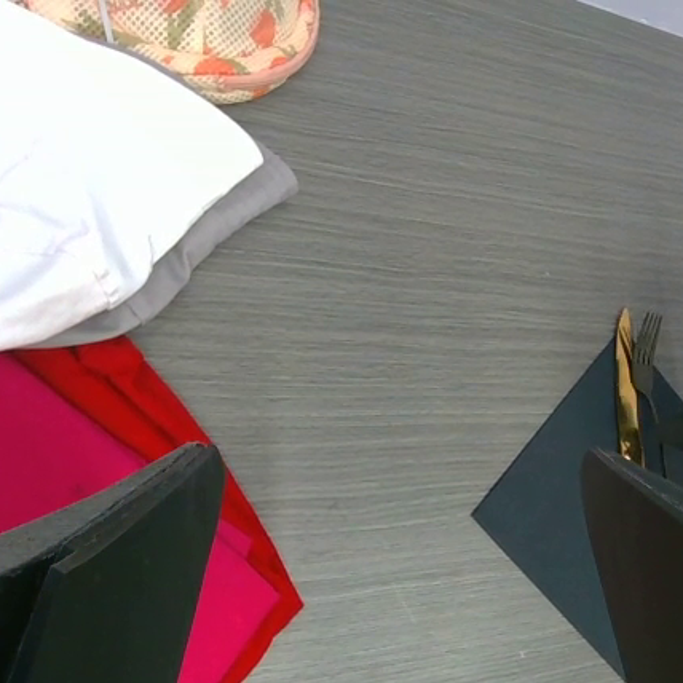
- How far away from the fingertips is the dark napkin at pixel [532, 511]? Roughly is fine. Reply in plain English.
- Something like 11 in.
- How far away from the fingertips is the white cloth at pixel [59, 160]? Roughly is fine. Reply in plain English.
- Something like 10 in.
- How far away from the fingertips is the gold knife at pixel [627, 415]? Roughly is fine. Reply in plain English.
- Something like 14 in.
- How far away from the fingertips is the red cloth at pixel [106, 379]? Roughly is fine. Reply in plain English.
- Something like 9 in.
